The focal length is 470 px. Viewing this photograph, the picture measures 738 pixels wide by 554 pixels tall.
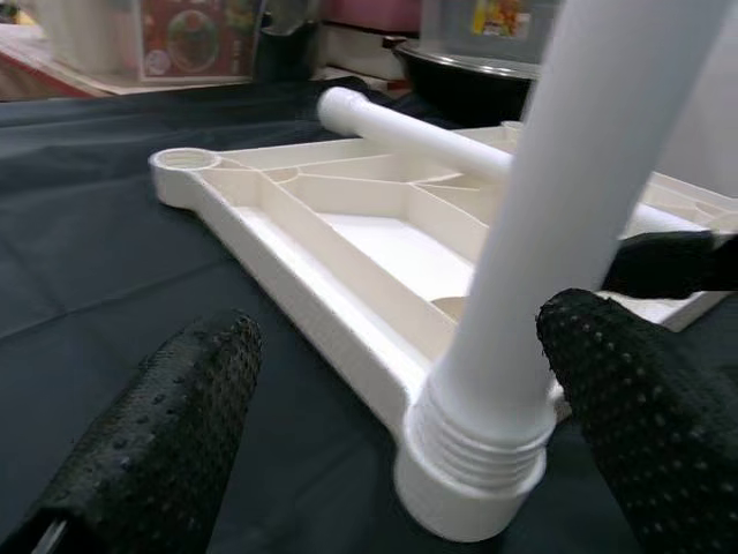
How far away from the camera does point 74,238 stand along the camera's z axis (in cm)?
32.2

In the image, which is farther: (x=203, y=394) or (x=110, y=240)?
(x=110, y=240)

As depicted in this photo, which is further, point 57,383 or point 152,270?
point 152,270

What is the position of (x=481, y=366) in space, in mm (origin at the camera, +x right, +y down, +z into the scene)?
(35, 28, 149)

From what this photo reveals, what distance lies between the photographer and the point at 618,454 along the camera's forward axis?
0.242 ft

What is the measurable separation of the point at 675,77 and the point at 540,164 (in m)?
0.033

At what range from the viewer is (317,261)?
1.076ft

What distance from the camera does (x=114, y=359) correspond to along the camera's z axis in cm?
23.7

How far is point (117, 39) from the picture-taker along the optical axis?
2.257 ft

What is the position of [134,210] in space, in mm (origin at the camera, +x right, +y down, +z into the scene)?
(-184, -52, 364)

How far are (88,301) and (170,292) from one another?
0.145 feet

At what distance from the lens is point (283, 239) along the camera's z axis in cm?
34.6

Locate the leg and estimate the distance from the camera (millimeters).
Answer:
(552, 207), 120 millimeters

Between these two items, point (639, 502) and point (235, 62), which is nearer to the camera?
point (639, 502)

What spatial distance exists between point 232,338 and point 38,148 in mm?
465

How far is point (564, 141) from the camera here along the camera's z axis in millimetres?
114

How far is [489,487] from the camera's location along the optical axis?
16.0 cm

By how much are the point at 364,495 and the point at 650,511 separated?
0.473 feet
